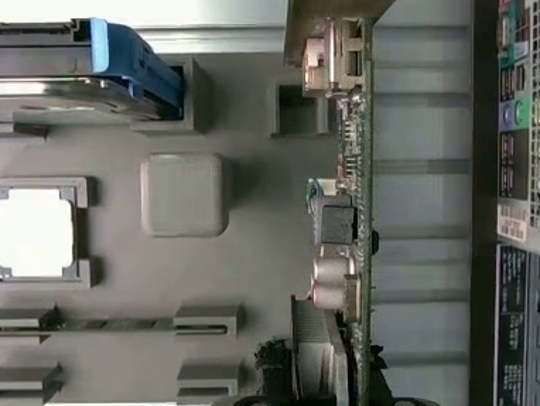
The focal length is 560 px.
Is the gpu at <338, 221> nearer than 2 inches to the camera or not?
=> Nope.
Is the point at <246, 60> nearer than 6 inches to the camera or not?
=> Nope.
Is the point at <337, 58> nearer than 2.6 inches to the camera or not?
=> Nope.
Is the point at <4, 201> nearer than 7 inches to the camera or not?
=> Nope.
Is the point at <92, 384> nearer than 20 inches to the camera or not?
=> Yep.
